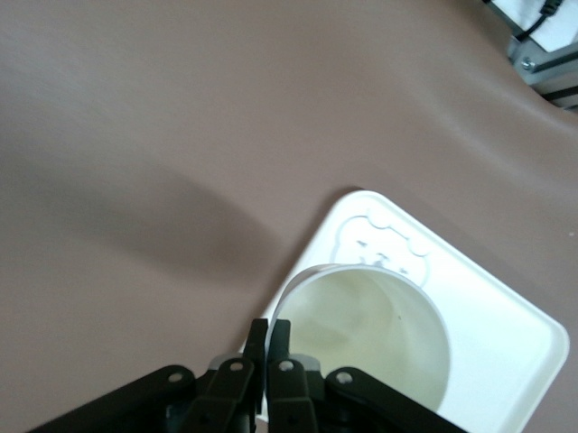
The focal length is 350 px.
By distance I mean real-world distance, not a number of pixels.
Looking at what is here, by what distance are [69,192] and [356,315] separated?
23.0cm

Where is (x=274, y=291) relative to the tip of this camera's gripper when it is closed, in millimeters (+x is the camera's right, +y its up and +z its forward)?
(-5, 0, 142)

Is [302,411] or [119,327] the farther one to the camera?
[119,327]

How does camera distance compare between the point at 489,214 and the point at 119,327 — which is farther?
the point at 489,214

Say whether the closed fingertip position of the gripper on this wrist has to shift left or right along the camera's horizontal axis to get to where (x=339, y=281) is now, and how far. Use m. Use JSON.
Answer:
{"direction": "right", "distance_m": 0.039}

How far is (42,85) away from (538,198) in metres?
0.453

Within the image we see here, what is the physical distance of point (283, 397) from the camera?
9.6 cm

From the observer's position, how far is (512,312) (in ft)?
1.174

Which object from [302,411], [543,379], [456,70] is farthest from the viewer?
[543,379]

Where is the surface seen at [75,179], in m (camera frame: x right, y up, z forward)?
(-0.165, 0.031, 0.265)

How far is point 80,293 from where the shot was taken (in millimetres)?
274

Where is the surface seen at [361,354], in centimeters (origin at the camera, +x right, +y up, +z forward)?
(4.1, -8.0, 20.6)

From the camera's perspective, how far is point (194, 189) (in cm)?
28.4

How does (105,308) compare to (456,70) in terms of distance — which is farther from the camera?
(456,70)

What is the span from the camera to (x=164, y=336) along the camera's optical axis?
0.291 meters

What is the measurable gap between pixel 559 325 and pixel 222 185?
14.80 inches

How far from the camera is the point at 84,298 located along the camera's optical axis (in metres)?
0.275

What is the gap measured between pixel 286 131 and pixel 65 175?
0.576 feet

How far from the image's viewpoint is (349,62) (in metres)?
0.300

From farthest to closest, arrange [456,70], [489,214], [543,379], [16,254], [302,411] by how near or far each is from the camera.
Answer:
[543,379], [489,214], [456,70], [16,254], [302,411]

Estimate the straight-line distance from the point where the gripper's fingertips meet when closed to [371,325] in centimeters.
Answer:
7.2

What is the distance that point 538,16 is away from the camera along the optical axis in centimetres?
32.8

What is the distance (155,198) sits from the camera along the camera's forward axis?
0.279 meters

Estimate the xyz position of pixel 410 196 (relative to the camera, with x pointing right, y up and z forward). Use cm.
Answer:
(11.0, 2.3, 32.5)

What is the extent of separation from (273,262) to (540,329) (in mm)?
298

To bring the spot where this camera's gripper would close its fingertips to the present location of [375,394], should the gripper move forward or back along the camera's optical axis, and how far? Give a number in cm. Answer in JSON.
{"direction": "back", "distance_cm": 6.3}

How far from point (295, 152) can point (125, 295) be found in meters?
0.183
